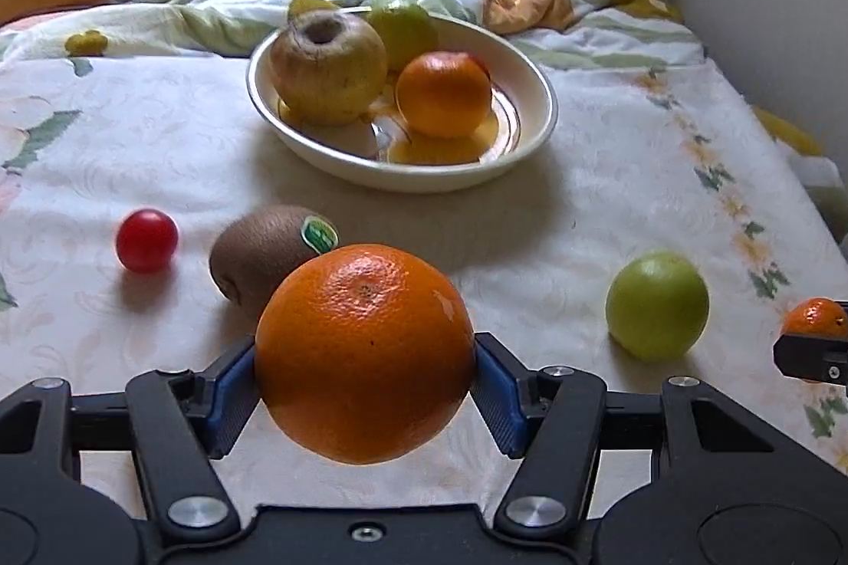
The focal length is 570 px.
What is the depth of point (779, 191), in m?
0.35
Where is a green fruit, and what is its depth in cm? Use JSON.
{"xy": [403, 27], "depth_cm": 37.4}
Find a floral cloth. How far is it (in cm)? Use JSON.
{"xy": [76, 158], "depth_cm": 32.4}
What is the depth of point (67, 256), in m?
0.27
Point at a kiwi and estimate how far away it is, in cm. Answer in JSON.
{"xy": [260, 258], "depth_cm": 23.5}
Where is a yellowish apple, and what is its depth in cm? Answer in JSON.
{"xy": [327, 67], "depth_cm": 30.9}
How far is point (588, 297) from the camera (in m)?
0.28
